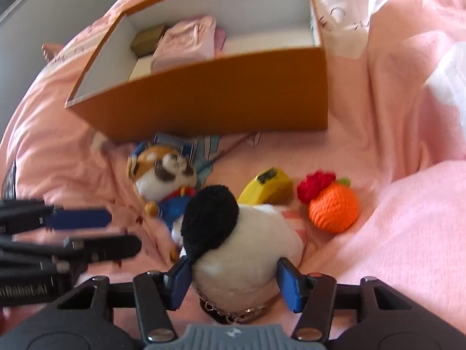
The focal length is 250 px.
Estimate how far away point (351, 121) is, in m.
0.239
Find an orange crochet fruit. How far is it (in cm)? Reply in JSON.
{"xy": [331, 207], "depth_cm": 18.4}
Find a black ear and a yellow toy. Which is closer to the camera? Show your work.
Black ear: pixel (211, 219), depth ≈ 12.7 cm
Yellow toy: pixel (266, 186), depth ≈ 20.3 cm
Compare the depths: 12.7 < 20.3
Closer to the camera: black ear
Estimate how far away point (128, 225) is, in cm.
28.0
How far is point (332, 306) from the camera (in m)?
0.070
